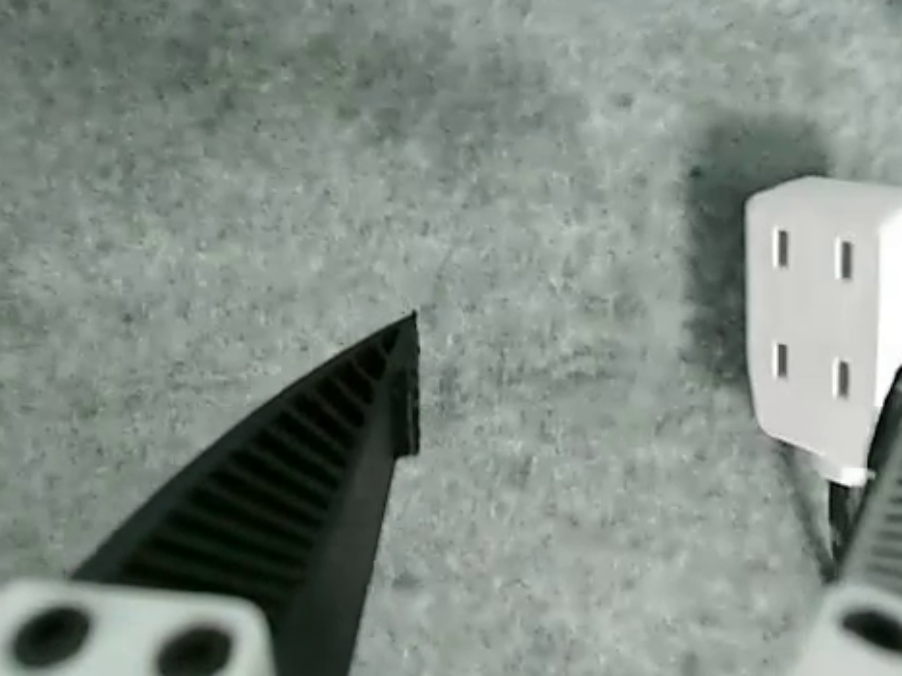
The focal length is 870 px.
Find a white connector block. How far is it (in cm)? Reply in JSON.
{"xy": [845, 259], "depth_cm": 15.2}
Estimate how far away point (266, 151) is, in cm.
17.7
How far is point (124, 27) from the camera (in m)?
0.173
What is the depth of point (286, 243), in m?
0.182
